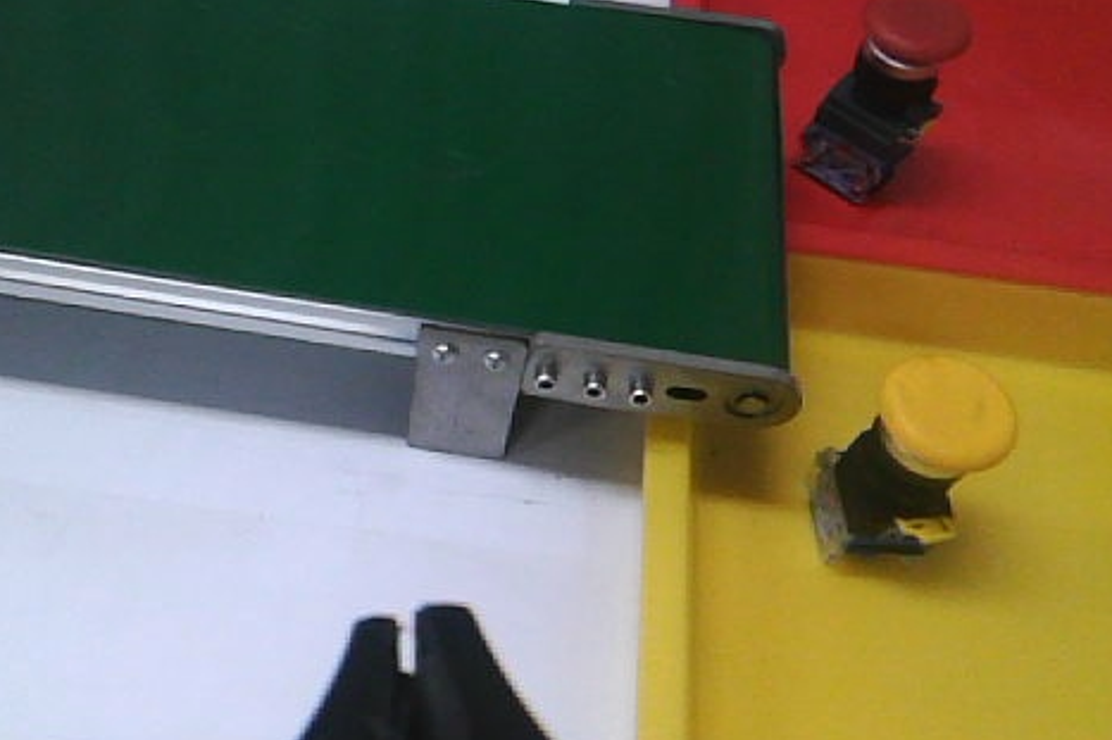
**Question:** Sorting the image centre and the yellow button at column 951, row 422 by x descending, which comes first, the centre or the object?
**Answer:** the object

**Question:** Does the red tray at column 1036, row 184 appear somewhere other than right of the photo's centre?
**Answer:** no

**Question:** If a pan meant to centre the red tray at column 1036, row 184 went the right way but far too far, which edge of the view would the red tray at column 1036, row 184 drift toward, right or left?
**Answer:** left

